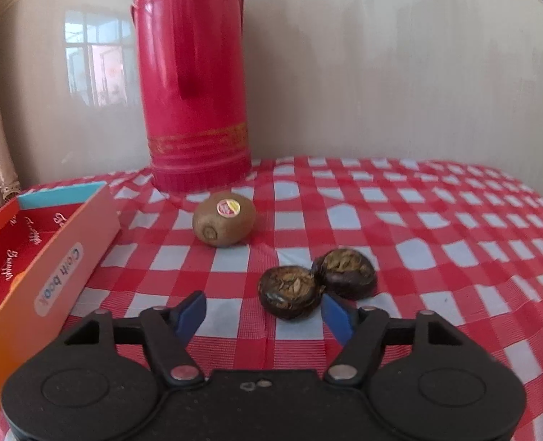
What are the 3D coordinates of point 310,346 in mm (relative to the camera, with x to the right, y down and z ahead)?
(24, 75, 145)

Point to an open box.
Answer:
[52,262]

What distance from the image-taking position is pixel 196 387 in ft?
0.163

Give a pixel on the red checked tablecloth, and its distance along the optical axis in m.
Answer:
(451, 240), 0.228 m

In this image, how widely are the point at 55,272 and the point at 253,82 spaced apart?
15.45 inches

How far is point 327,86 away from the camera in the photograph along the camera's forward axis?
404mm

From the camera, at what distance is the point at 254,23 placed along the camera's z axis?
0.351 metres

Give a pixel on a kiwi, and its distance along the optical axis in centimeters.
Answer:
(225, 219), 21.5 centimeters

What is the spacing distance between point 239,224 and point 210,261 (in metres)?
0.039

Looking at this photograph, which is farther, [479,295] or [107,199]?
[107,199]

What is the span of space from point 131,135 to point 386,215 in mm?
451

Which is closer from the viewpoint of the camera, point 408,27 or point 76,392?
point 76,392

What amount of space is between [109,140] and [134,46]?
7.59 inches

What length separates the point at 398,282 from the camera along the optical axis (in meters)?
0.187

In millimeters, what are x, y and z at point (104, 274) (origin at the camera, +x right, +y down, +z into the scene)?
(-147, 47, 201)

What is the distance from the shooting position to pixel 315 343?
14.7cm

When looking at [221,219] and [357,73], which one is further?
[357,73]

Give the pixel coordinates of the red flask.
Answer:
[196, 96]

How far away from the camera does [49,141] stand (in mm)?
429

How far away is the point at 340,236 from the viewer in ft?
0.798

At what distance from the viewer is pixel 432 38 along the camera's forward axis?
33.9cm
